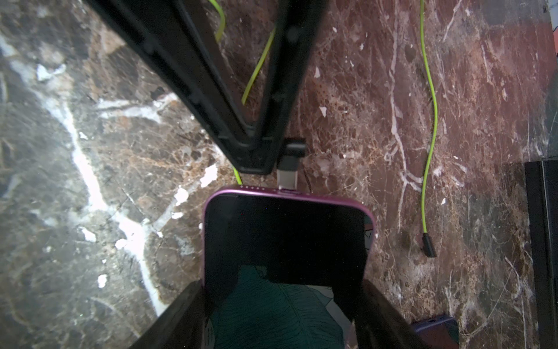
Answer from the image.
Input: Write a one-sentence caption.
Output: A black gripper holds a plug at the edge of a pink-framed phone above a brown marble surface.
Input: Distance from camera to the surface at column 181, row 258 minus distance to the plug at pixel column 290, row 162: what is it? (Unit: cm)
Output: 4.4 cm.
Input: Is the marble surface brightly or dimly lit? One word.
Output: Dimly
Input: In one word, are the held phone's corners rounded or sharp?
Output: Rounded
